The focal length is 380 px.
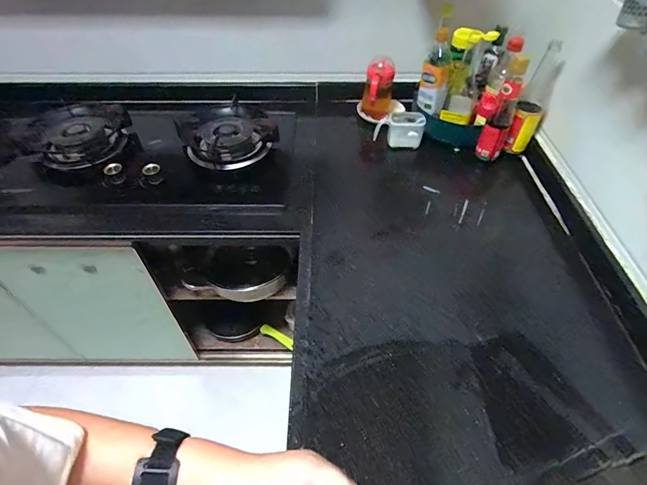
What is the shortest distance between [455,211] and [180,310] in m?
1.026

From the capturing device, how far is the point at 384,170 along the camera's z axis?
112.6cm

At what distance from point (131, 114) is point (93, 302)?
0.569 metres

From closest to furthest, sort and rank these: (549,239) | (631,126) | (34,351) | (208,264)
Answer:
(631,126), (549,239), (208,264), (34,351)

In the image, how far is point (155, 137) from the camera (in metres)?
1.104

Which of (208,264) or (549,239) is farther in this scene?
(208,264)

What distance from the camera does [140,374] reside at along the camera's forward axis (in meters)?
1.484

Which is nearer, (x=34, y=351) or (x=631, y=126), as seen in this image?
(x=631, y=126)

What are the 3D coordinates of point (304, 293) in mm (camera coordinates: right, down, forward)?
(-37, 99, 735)

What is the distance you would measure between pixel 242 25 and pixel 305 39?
9.53 inches

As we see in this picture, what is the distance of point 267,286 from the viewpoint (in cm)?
110.1

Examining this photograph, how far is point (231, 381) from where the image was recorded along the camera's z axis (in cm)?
155.7

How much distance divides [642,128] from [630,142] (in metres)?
0.034

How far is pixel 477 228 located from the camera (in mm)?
1121

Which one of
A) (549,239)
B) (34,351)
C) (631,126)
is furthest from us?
(34,351)

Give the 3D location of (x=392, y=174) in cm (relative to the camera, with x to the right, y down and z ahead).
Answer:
(20.9, -20.4, 113.3)

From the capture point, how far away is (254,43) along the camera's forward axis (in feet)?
3.781

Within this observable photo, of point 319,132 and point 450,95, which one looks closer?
point 450,95

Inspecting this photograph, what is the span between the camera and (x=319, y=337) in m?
0.666

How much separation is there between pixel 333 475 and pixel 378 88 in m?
1.026

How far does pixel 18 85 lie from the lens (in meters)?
1.119

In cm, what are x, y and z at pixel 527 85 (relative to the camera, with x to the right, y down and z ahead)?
(52.8, -40.7, 97.7)

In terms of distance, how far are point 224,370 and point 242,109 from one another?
1042mm
